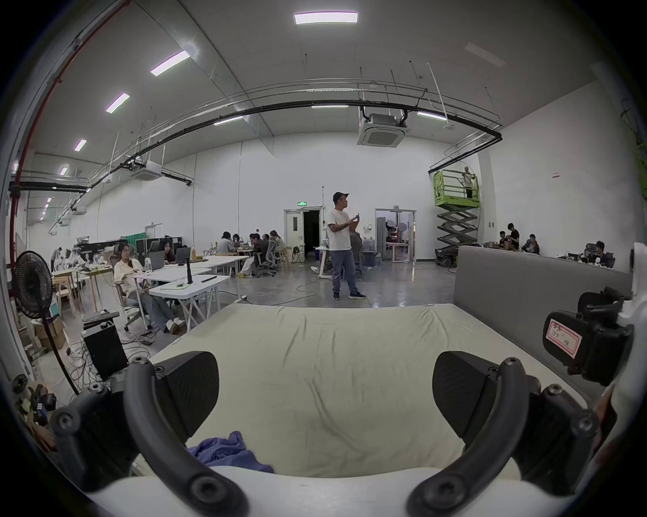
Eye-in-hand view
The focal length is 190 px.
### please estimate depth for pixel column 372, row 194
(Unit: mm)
Somewhere near 6931 mm.

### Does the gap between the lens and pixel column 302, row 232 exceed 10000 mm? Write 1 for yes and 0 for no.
0

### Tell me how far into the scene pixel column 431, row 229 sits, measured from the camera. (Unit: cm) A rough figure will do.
Roughly 696 cm from the viewpoint.

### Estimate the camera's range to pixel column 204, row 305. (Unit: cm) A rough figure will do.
The camera is 272 cm from pixel column 204, row 305.

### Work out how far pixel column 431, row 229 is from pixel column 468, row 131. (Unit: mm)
It's about 4343 mm.

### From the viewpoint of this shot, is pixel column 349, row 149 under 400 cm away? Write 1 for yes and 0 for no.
0

